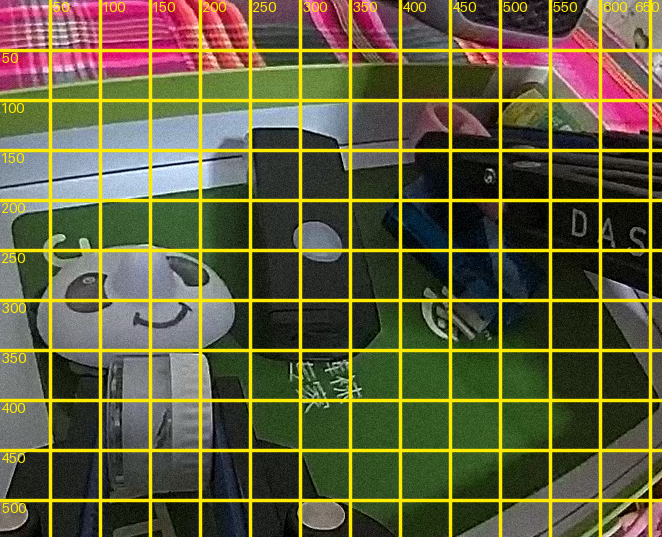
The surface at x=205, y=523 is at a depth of five inches.
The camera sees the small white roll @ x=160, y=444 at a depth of four inches.
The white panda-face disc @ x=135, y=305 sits five inches from the camera.
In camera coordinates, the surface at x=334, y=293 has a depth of six inches.
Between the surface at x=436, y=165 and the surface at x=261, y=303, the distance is three inches.
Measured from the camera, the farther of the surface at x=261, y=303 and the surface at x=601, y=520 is the surface at x=261, y=303.
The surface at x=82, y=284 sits five inches from the camera.
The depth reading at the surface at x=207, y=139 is seven inches.
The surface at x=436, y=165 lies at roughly eight inches from the camera.
